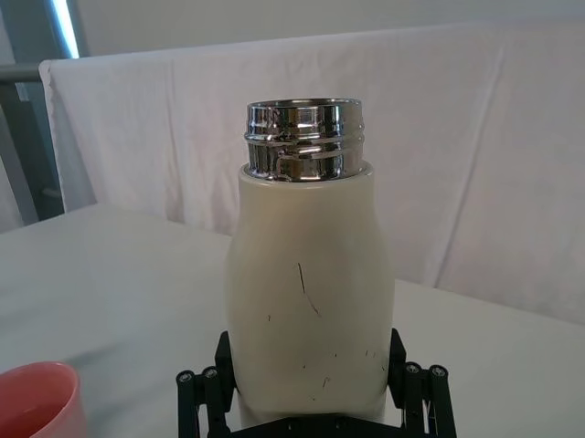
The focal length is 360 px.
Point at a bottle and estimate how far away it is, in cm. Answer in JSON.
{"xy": [309, 282], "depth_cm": 12.2}
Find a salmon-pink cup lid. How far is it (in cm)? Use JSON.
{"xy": [39, 392], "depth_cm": 23.4}
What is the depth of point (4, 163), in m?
1.054
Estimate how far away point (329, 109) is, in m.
0.111
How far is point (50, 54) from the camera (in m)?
1.122
